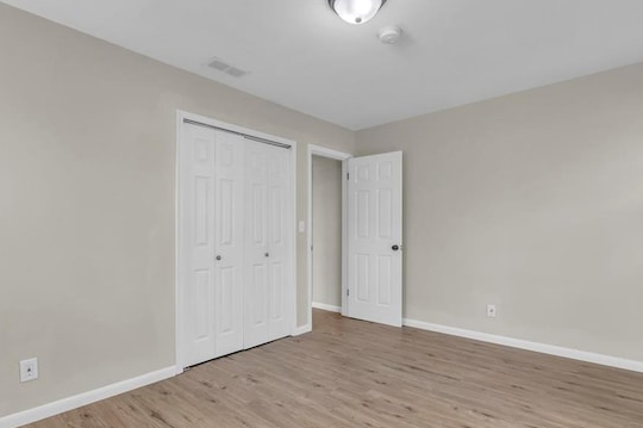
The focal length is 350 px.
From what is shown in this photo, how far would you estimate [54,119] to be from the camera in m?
2.26

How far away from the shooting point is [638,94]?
3011 millimetres

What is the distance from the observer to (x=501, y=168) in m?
3.69

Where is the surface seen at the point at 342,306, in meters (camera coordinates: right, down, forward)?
(0.29, 1.30, 4.84)

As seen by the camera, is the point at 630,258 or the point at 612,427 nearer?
the point at 612,427

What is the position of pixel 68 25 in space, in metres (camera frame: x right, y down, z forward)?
(-1.69, -1.25, 2.34)

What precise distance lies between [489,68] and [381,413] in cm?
285

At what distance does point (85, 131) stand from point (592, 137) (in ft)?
13.5

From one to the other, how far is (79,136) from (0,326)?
127 cm

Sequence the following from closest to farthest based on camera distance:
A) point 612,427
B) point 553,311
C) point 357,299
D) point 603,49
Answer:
1. point 612,427
2. point 603,49
3. point 553,311
4. point 357,299

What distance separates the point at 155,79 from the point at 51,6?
0.75 m

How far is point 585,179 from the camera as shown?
3224 millimetres

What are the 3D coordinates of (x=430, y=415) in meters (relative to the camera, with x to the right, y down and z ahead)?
(0.69, 1.28, 2.20)

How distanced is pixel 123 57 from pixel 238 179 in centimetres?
132

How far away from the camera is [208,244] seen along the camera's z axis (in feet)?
10.3

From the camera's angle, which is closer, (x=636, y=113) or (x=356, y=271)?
(x=636, y=113)

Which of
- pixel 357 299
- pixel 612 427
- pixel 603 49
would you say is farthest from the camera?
pixel 357 299

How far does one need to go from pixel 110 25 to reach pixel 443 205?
3.51 metres

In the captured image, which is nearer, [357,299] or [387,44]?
[387,44]

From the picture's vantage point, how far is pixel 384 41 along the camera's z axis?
2.50m

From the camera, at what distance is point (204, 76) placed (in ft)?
10.2

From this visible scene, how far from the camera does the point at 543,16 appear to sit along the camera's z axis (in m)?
2.32

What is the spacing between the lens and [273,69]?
301 centimetres
